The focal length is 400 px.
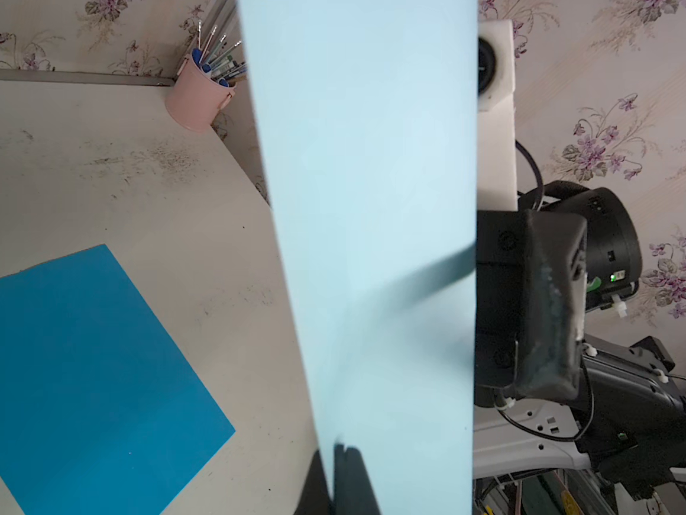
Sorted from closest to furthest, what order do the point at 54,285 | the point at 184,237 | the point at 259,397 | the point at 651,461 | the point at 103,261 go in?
the point at 651,461, the point at 54,285, the point at 103,261, the point at 259,397, the point at 184,237

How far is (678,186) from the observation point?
58.5 cm

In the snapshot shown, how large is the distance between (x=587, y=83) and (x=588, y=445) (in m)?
0.48

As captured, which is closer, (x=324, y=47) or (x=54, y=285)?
(x=324, y=47)

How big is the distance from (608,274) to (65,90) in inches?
30.44

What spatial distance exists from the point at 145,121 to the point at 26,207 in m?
0.28

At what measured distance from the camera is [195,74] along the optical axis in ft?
2.37

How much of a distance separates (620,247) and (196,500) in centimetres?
48.1

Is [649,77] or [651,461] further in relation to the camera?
[649,77]

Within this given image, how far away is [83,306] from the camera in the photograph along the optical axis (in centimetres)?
48.5

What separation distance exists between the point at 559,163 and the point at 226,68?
2.072ft

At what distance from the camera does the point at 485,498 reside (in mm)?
796

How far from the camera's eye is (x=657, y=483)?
417 mm

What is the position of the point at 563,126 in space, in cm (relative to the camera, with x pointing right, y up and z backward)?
(35.0, 19.6, -62.8)

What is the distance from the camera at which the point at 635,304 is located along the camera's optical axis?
653 millimetres

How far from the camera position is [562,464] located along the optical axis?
1.460 feet

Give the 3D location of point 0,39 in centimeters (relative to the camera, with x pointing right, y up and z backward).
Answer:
(-50.6, 30.1, -56.8)

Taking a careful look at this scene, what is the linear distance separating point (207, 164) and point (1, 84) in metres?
0.32

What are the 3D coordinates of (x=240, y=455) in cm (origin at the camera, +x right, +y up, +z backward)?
(-13.3, -24.0, -52.6)

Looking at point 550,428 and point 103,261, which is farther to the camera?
point 103,261

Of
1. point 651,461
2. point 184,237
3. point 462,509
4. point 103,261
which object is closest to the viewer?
point 462,509

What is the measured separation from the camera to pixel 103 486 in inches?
16.20

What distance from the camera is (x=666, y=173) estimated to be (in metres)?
0.59
